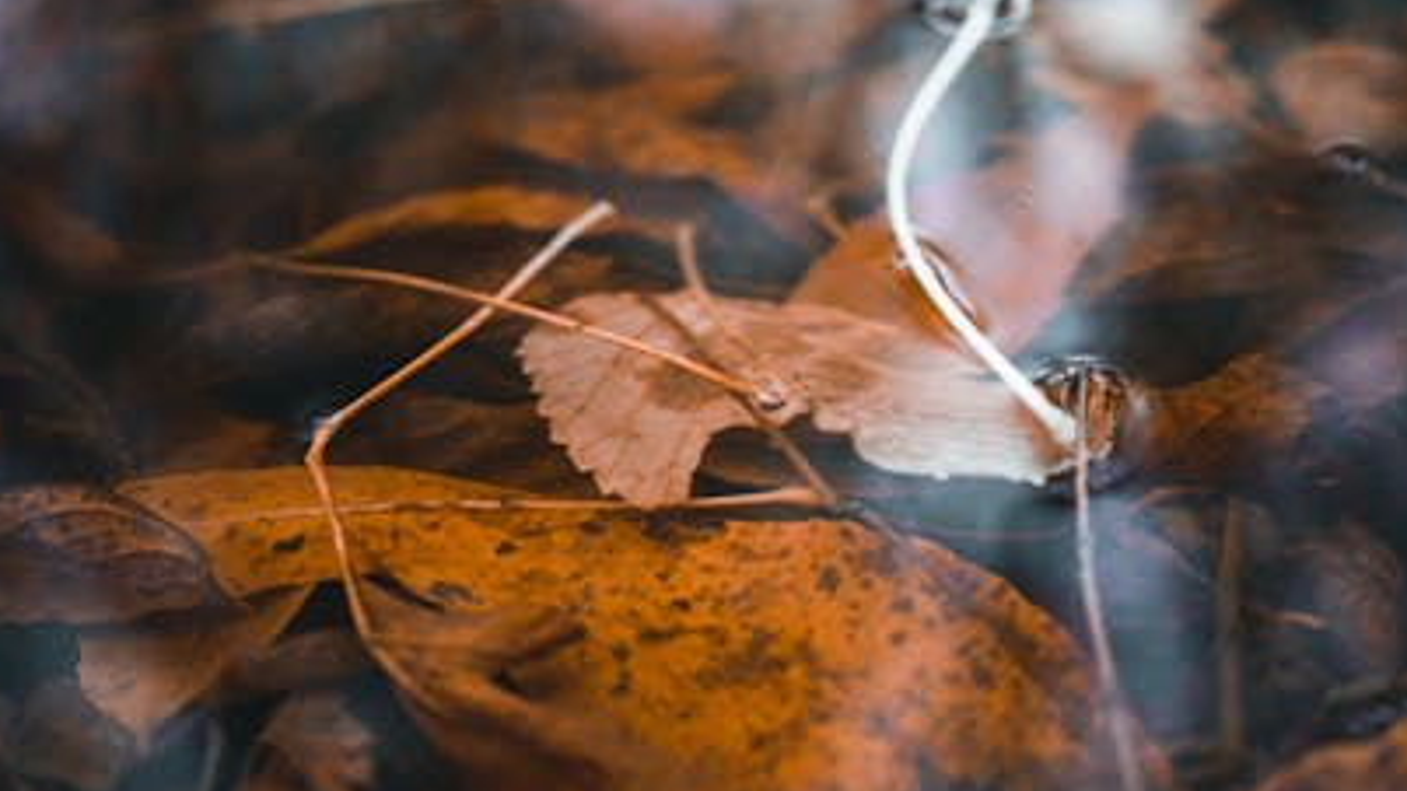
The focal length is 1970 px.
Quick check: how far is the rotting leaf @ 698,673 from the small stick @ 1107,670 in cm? 2.8
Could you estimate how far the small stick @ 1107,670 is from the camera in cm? 13.7
